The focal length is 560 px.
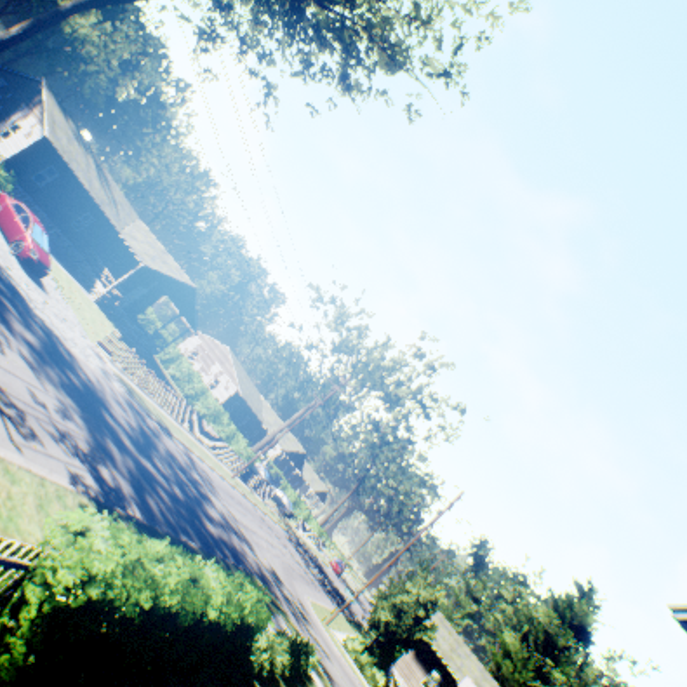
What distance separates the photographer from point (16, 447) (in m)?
11.6

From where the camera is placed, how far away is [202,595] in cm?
1029

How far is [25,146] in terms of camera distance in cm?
3324

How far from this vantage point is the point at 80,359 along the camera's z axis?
2258 centimetres

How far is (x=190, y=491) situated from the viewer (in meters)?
25.8

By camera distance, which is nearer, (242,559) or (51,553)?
(51,553)

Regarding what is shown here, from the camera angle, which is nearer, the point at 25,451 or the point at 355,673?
the point at 25,451

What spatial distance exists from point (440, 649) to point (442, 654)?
21.0 inches

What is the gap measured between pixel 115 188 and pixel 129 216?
8.70 feet

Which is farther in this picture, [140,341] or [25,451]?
[140,341]

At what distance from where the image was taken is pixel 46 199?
36635mm

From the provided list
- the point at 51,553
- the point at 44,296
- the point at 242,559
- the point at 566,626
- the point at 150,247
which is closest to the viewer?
the point at 51,553

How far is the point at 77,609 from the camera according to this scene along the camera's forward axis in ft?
23.3

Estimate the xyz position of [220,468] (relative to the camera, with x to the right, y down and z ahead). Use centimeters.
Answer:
(-892, 854, 4070)

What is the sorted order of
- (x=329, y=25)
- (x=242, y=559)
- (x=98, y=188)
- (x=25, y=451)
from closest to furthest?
(x=25, y=451)
(x=329, y=25)
(x=242, y=559)
(x=98, y=188)

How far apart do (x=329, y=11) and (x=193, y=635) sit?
21.0 meters

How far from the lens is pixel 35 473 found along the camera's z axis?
11.3 meters

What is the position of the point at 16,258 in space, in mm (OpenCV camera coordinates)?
(-15001, -3961, 24046)

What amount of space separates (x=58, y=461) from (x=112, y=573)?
24.7 ft

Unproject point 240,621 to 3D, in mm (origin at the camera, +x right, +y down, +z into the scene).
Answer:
(-2180, 5584, 12322)

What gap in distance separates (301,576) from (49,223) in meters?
31.7

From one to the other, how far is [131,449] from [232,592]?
419 inches

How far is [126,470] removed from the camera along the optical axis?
18.2 metres
